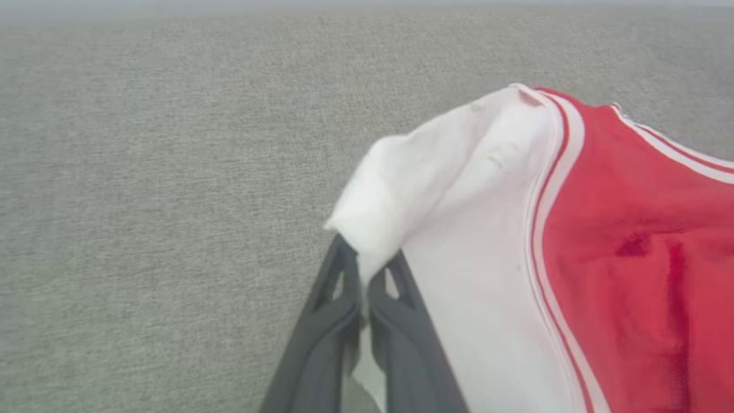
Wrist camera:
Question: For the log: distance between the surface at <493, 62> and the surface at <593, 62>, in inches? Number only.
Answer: 3.0

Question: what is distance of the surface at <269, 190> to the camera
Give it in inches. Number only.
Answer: 8.5

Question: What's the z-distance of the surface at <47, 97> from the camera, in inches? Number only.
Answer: 9.6

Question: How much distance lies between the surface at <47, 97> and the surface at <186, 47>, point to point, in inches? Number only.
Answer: 3.2

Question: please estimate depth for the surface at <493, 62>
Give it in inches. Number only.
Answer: 11.3

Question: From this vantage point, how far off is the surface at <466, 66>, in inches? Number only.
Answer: 11.1

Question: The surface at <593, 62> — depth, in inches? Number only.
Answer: 11.6

